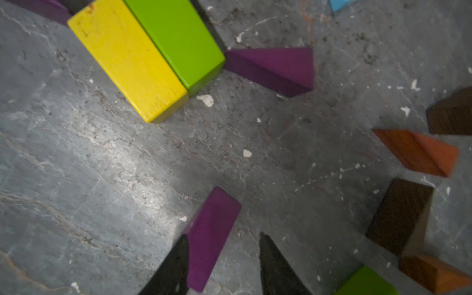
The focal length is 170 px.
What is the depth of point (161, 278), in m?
0.064
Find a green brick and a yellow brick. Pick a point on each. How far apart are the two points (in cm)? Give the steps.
Green brick: at (171, 22), depth ≈ 8.9 cm
Yellow brick: at (105, 26), depth ≈ 8.4 cm
Gap in the image plane ≈ 3.2 cm
Depth gap = 8.9 - 8.4 = 0.5 cm
Straight-line distance = sqrt(gap in the image plane^2 + depth gap^2) = sqrt(3.2^2 + 0.5^2) = 3.2 cm
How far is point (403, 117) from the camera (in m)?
0.164
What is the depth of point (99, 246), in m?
0.123
